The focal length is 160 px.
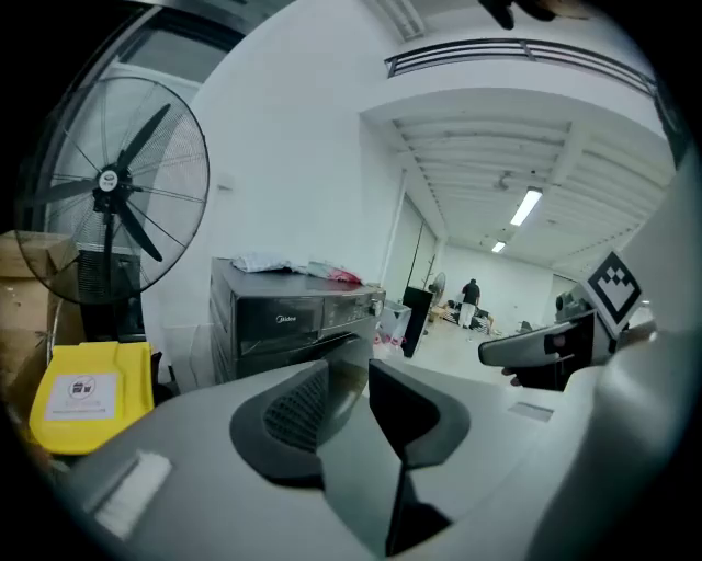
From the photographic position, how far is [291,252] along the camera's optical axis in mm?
1127

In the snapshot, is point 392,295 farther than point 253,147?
Yes

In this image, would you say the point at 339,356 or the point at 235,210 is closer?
the point at 339,356

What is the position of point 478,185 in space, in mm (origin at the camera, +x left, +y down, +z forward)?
(-1994, -1468, 1976)

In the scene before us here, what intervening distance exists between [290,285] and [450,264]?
228.03 inches

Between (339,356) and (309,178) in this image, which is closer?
(339,356)

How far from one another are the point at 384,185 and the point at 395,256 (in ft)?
4.110

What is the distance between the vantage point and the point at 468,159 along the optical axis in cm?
156.0

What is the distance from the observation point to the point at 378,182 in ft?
5.538

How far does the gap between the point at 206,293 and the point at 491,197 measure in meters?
3.712

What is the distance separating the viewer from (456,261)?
4.902 m

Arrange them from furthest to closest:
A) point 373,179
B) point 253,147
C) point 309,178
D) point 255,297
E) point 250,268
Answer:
point 373,179, point 309,178, point 253,147, point 250,268, point 255,297

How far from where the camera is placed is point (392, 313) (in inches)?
66.46

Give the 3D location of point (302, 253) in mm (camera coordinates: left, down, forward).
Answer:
(357, -199, 1201)

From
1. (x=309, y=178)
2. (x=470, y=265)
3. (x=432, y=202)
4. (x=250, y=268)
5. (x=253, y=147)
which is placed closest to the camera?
(x=250, y=268)

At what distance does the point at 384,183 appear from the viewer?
5.802 ft

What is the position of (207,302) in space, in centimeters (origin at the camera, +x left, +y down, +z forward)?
(80.7, 13.0, 76.8)

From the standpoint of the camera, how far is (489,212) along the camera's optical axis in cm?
253.2

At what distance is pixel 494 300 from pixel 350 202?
5400 mm

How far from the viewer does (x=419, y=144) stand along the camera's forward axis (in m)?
1.649

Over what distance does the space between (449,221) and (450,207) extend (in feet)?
2.912

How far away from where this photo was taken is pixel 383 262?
2.190 m

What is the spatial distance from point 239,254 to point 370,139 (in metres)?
1.633
